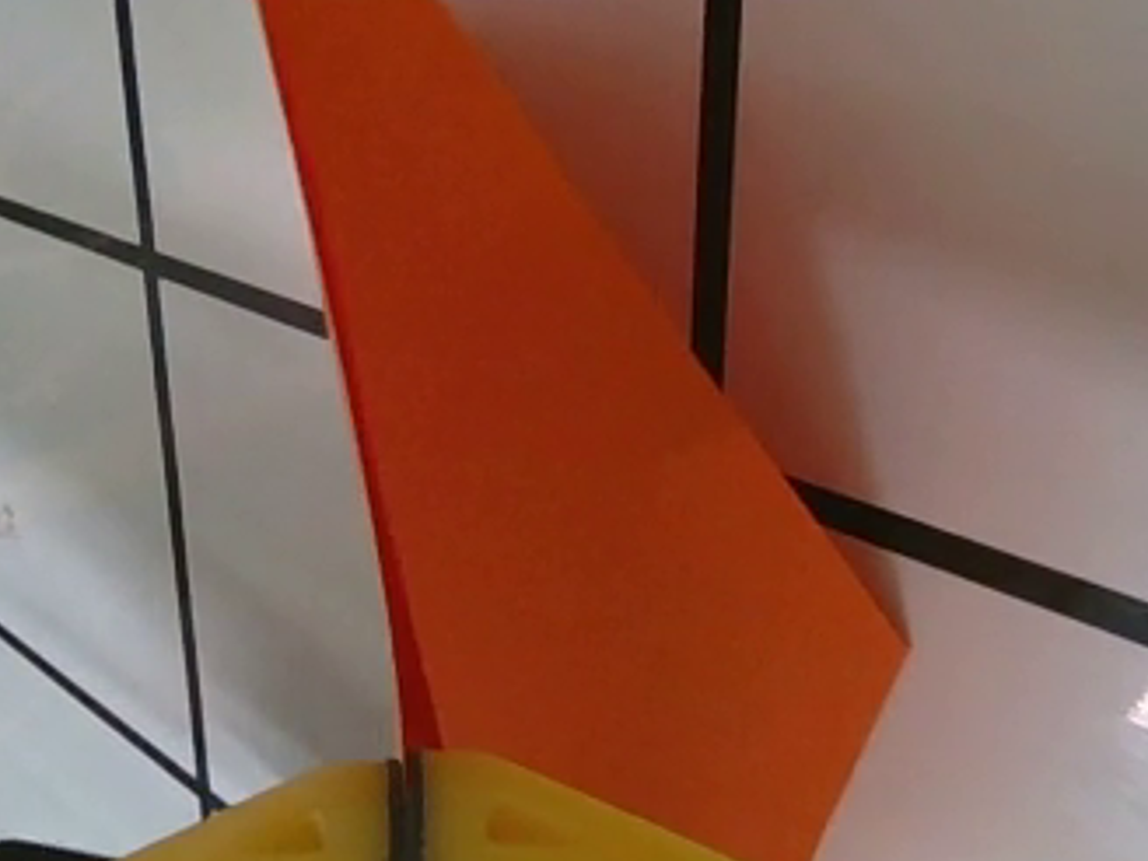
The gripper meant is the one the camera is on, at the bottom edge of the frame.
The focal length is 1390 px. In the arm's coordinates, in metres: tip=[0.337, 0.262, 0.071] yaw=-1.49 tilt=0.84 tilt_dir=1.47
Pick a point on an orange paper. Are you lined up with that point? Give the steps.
Orange paper: at (624, 607)
Going straight down, the gripper lands at: (805, 586)
Error right in the image ≈ -0.008 m
Error up in the image ≈ 0.001 m
Image right, in the arm's axes = (cos(yaw), sin(yaw)) = (cos(-1.49), sin(-1.49)) = (0.081, -0.997)
Image up, in the arm's axes = (-sin(yaw), cos(yaw)) = (0.997, 0.081)
Move = error right × image right + error up × image up = -0.008 × (0.081, -0.997) + 0.001 × (0.997, 0.081) = (0.000, 0.008) m
New position = tip + move = (0.337, 0.262) + (0.000, 0.008) = (0.337, 0.270) m
Length of the move = √(0.000² + 0.008²) = 0.008 m
Lined up (within 0.02 m)? 0.008 < 0.02, so yes
